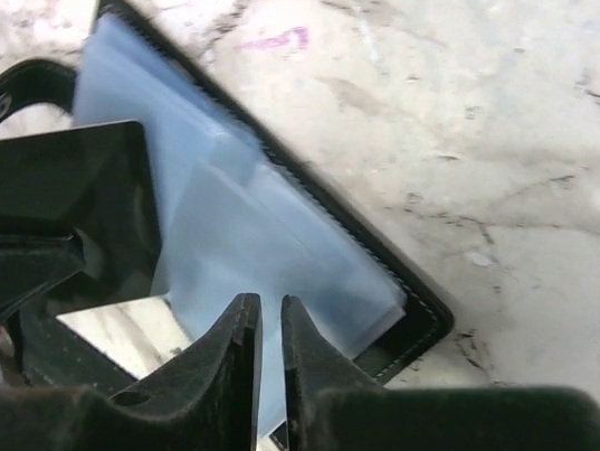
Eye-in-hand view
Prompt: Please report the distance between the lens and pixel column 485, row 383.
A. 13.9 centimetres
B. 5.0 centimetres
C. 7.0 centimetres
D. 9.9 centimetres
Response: A. 13.9 centimetres

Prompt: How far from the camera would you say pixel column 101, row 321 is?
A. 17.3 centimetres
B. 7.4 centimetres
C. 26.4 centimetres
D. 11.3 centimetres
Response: C. 26.4 centimetres

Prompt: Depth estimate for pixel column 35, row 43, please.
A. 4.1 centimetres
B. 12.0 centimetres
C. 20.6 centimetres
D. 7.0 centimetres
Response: C. 20.6 centimetres

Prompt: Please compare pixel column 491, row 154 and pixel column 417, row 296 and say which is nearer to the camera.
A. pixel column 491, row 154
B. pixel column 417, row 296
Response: A. pixel column 491, row 154

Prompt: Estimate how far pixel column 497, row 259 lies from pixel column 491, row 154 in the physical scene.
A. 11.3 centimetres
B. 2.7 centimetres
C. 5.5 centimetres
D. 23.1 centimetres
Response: B. 2.7 centimetres

